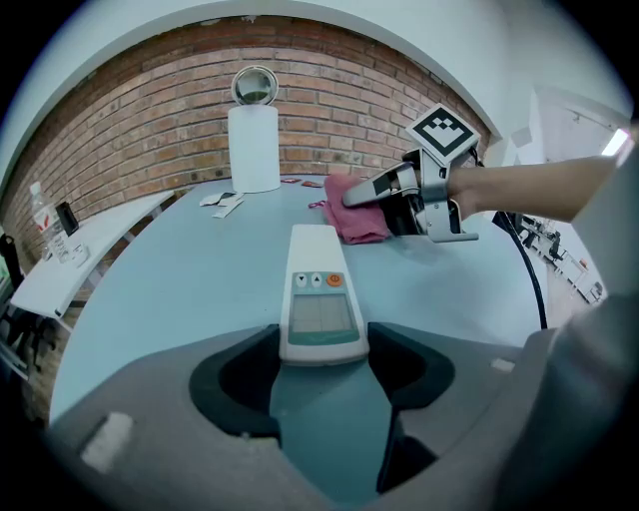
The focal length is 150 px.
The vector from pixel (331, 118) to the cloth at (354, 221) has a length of 57.1 cm.
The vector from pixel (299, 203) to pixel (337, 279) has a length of 24.3 cm.
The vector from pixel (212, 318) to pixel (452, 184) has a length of 27.4 cm.
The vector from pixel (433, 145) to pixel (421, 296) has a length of 16.3 cm.
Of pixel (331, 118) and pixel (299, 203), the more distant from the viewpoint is pixel (331, 118).
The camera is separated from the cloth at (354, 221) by 21.2 cm.
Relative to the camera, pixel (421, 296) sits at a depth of 13.2 cm.
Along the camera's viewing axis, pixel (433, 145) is 12.2 cm out.
